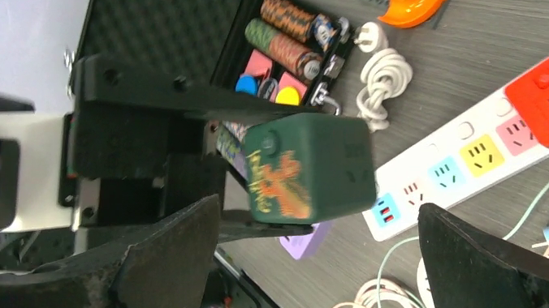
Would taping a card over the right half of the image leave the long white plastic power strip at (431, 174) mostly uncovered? No.
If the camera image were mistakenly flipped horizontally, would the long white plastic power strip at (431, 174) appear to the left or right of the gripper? Left.
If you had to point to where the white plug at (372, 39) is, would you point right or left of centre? Right.
